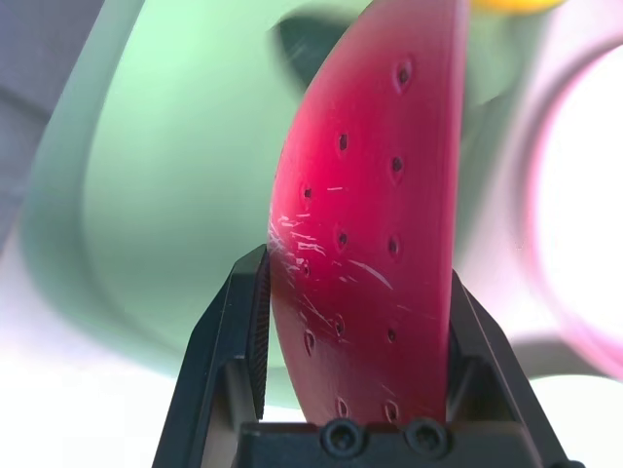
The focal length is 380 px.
Q: How far does the point at (299, 302) sit from the point at (326, 210) (centimeters)?
A: 3.1 centimeters
Q: Please determine whether the point at (166, 162) is closer to the camera than the point at (344, 229).
A: No
Q: Report the depth value at the point at (291, 227). [centimeters]
A: 10.7 centimeters
